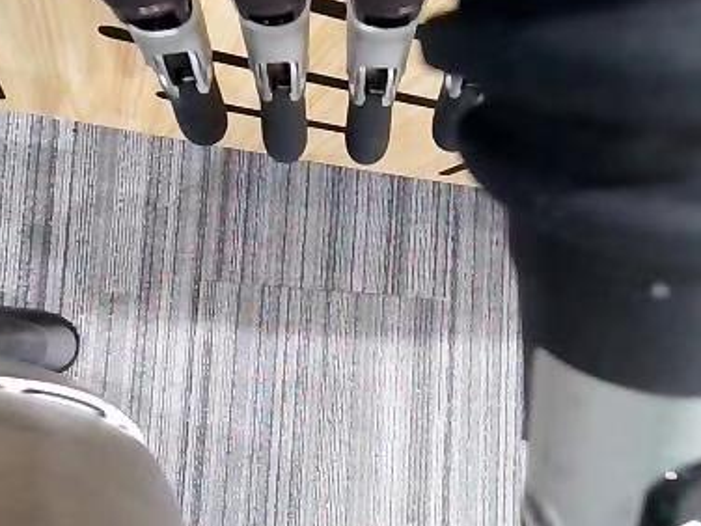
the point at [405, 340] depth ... 72.1 centimetres
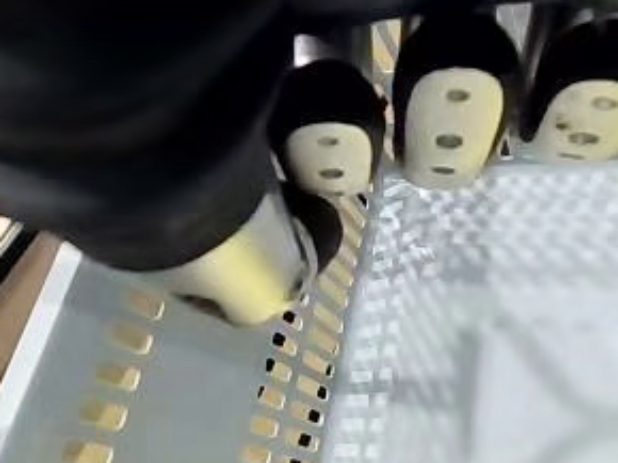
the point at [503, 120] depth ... 10.0 centimetres
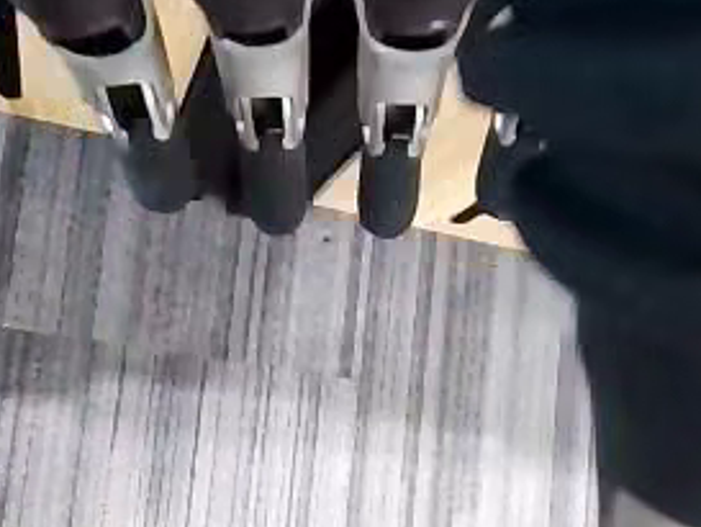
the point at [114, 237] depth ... 62.0 centimetres
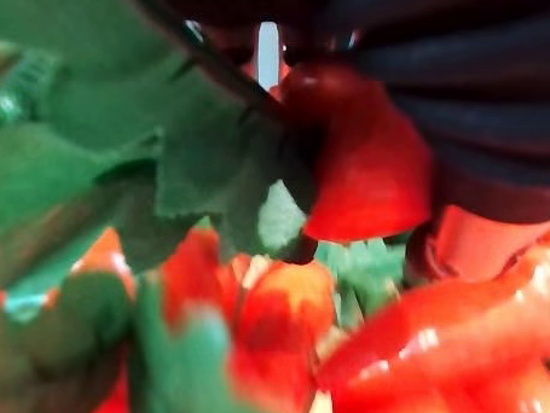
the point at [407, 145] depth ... 7.5 centimetres
